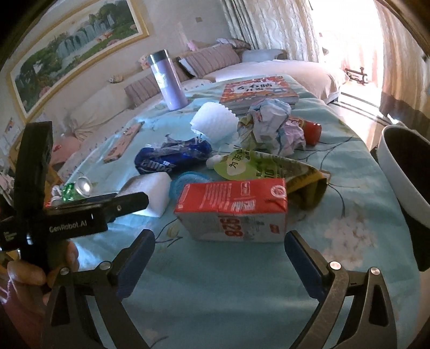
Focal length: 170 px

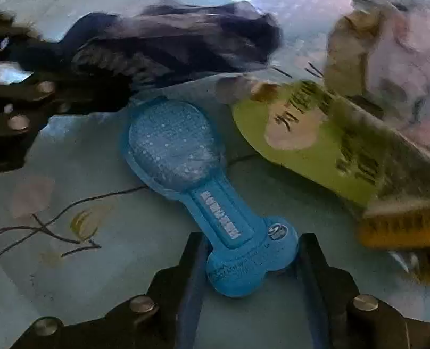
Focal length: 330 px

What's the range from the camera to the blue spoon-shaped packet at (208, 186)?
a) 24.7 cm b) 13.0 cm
b)
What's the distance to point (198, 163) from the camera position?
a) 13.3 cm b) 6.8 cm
a)
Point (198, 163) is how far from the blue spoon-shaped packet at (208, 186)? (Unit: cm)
1.1 cm
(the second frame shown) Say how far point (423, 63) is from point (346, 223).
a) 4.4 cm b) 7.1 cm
b)
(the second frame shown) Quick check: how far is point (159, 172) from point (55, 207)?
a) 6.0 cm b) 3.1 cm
a)
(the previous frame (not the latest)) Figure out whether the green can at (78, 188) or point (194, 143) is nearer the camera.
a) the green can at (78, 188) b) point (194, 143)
b)
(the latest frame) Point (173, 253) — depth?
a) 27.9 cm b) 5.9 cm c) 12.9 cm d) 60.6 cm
c)
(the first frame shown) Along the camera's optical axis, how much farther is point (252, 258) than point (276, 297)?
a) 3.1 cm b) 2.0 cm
a)
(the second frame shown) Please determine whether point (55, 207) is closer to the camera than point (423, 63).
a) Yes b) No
b)
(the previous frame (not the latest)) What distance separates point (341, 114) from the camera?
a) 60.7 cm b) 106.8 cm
b)
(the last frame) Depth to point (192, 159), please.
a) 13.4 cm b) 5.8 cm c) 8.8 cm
a)
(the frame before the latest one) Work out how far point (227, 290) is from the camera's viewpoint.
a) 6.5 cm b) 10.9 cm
b)
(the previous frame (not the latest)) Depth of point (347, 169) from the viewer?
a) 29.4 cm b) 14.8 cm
b)
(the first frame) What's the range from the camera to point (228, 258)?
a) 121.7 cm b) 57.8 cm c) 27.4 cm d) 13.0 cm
d)
